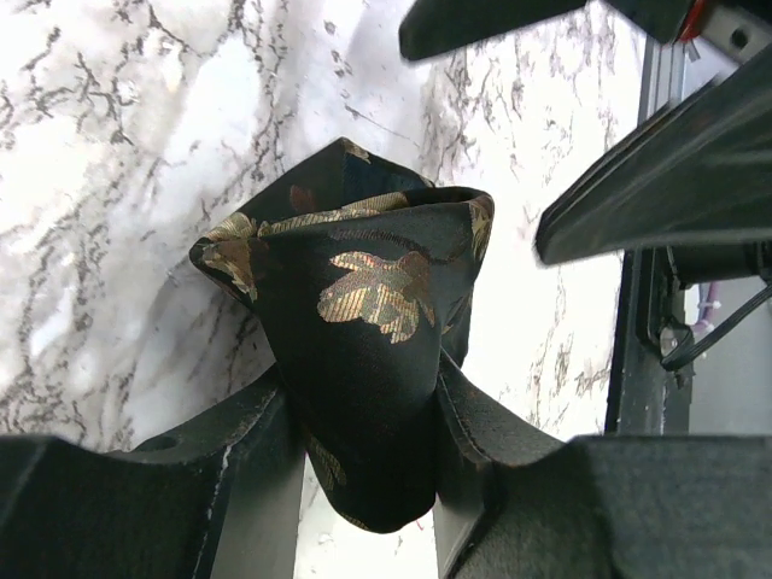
The fabric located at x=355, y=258 appears at a camera distance of 9 centimetres.
